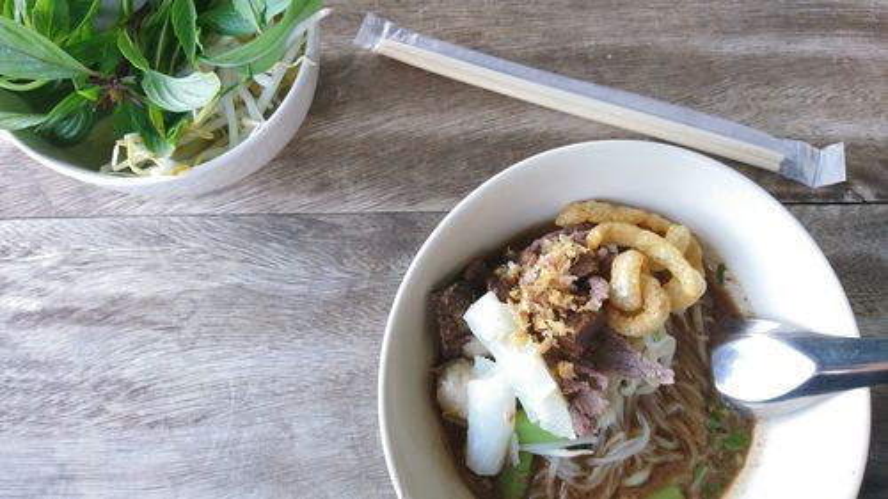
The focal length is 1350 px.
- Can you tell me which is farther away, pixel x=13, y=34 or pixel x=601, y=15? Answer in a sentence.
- That's pixel x=601, y=15.
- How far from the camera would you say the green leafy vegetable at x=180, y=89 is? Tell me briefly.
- About 0.573m.
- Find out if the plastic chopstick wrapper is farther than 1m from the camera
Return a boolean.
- false
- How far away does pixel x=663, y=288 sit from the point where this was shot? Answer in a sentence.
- The camera is 0.597m from pixel x=663, y=288.
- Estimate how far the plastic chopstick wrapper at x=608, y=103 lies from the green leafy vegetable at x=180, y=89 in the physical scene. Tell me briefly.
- 0.204m or so.
